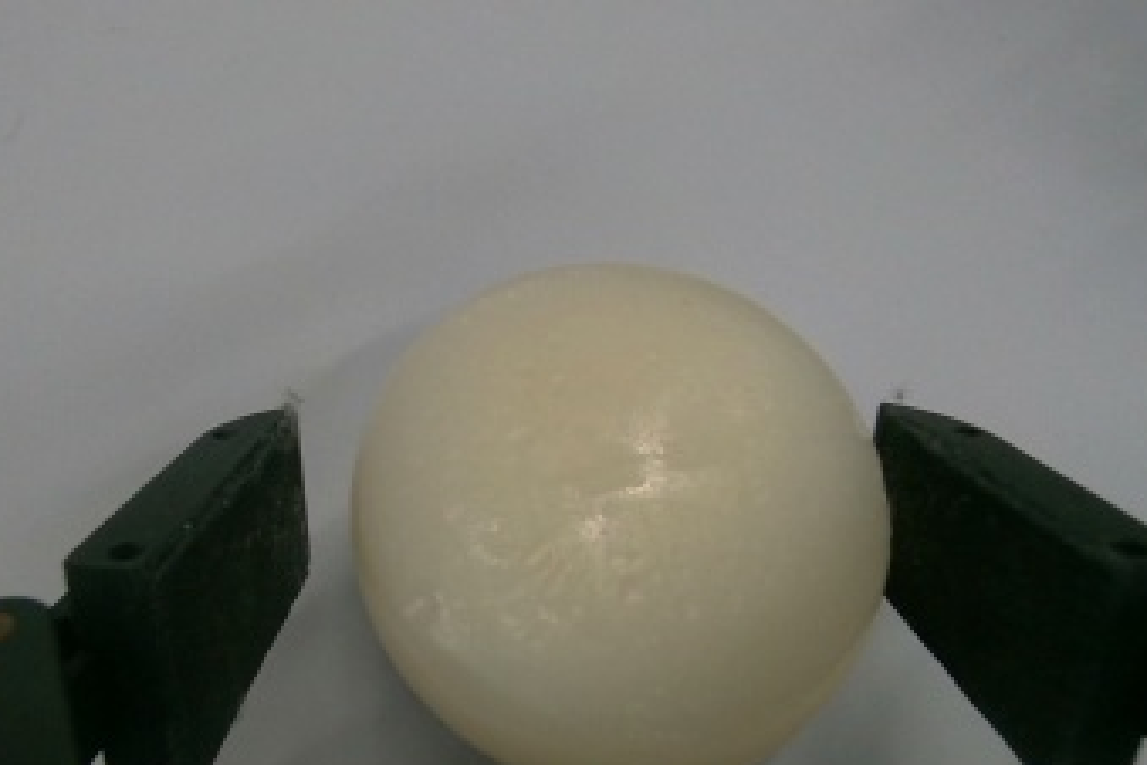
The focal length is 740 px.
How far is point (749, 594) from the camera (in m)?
0.079
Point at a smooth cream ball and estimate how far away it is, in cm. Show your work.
Pixel: (620, 495)
Edge pixels: (377, 416), (859, 639)
Size in the image = √((859 − 377)² + (639 − 416)²) = 531 px
Actual size ≈ 6.2 cm
Depth = focal length × actual size ÷ size in the image = 740 × 6.2 ÷ 531 = 8.6 cm
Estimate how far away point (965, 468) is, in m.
0.078
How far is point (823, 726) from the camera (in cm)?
10.5
